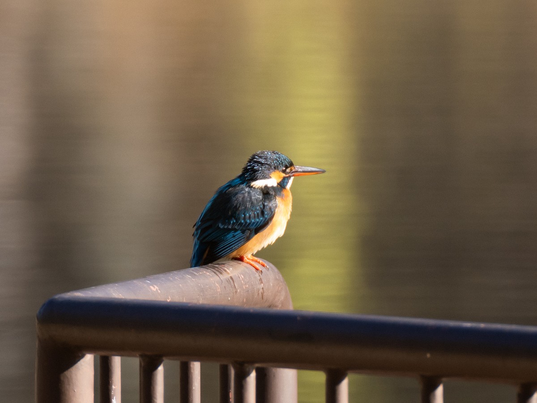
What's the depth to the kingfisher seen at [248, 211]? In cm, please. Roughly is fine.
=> Approximately 70 cm
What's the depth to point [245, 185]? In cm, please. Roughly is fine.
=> Approximately 72 cm
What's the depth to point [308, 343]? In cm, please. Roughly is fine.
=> Approximately 38 cm
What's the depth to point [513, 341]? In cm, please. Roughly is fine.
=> Approximately 37 cm
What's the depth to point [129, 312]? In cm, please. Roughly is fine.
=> Approximately 40 cm
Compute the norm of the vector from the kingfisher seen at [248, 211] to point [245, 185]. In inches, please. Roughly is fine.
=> Approximately 1 in
